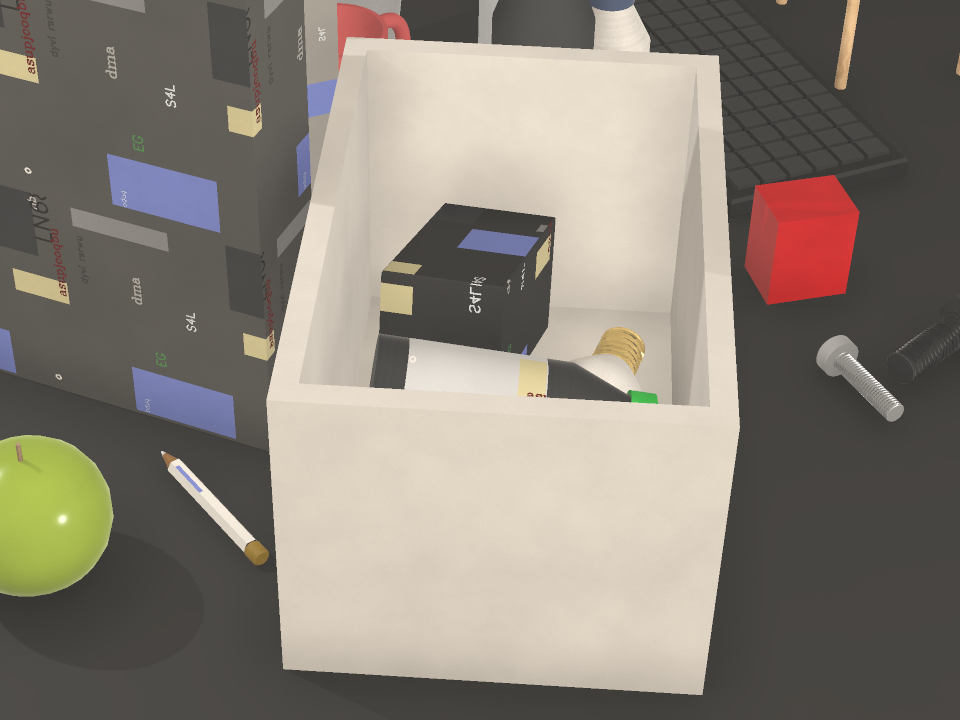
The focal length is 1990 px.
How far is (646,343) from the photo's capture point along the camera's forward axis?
114.4 centimetres

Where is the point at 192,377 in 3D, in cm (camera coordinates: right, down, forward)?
(-15.2, 0.9, 105.8)

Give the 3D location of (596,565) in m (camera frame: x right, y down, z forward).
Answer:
(0.052, 0.092, 0.895)

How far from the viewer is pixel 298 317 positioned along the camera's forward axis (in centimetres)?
88.8

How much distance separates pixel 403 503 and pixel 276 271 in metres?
0.183

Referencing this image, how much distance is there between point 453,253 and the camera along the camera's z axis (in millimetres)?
1041

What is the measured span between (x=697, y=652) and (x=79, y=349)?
379 mm

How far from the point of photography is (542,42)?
3.721 feet

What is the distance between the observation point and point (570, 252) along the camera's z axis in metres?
1.142

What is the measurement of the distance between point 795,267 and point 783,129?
0.160m

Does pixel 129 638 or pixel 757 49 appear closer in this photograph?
pixel 129 638

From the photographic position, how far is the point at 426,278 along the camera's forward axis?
1006 millimetres

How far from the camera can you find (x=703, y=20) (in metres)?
1.401

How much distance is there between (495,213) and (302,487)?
0.927ft

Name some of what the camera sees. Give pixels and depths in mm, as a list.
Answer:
- bolt [846,365]: 1113 mm
- box [472,280]: 1004 mm

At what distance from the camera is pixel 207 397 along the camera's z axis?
1.063m

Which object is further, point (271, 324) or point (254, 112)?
point (271, 324)

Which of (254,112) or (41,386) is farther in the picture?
(41,386)
